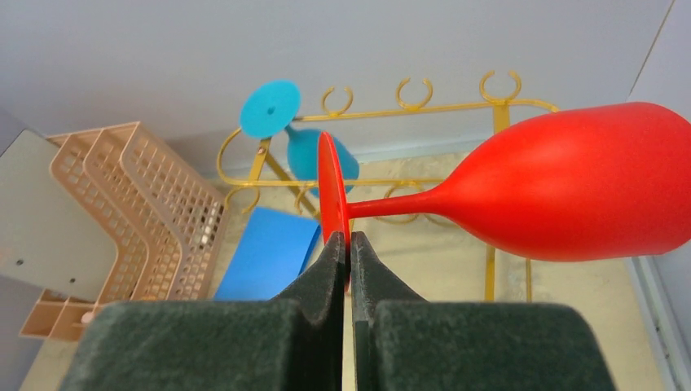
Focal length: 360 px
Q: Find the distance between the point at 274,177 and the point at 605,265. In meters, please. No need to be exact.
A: 0.64 m
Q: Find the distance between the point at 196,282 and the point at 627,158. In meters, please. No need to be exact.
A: 0.70 m
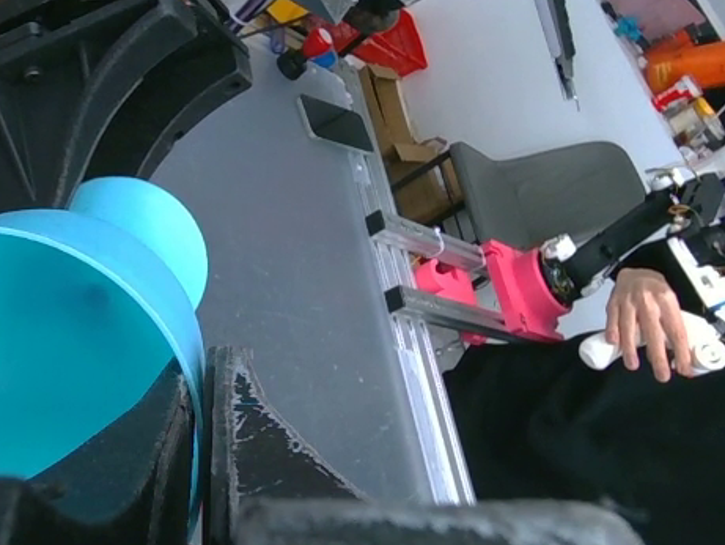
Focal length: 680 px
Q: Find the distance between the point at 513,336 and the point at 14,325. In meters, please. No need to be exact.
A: 0.98 m
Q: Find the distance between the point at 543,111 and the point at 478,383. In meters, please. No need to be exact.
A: 1.92 m
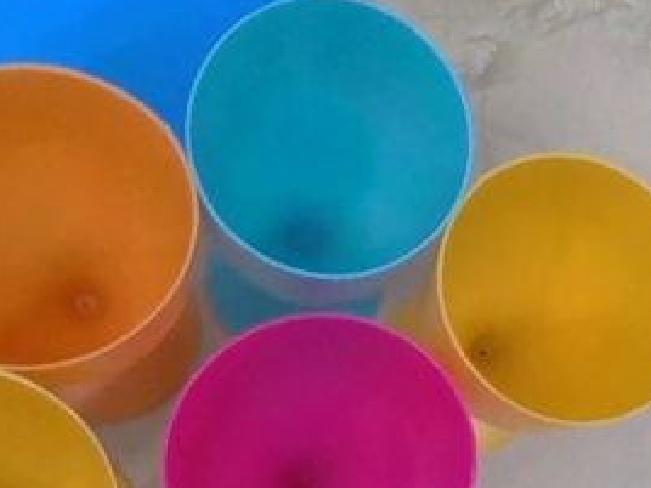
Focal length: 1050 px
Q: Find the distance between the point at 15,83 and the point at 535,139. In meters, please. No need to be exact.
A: 0.26 m
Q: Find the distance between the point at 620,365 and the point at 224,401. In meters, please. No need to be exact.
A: 0.13 m
